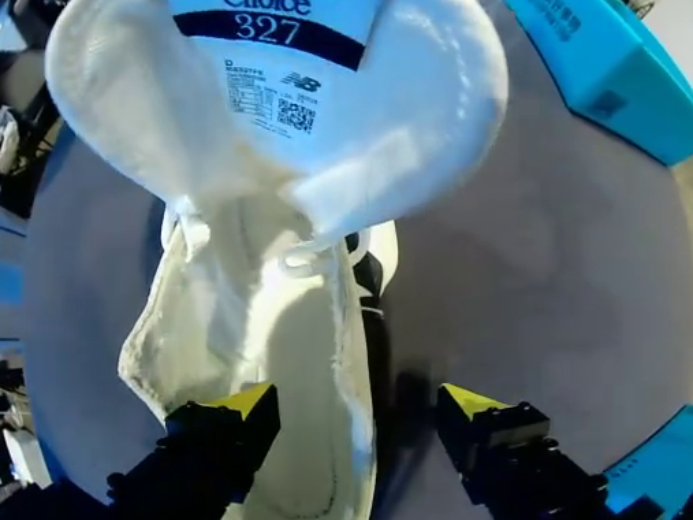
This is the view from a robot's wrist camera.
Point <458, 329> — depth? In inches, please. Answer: Roughly 6.9 in.
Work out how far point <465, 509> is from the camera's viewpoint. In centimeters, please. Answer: Roughly 14.6 cm.
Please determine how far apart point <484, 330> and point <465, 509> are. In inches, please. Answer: Roughly 5.9 in.
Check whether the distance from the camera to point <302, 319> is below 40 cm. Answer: Yes.
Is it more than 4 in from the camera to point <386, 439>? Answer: Yes.
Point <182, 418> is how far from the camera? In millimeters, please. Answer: Roughly 67 mm.
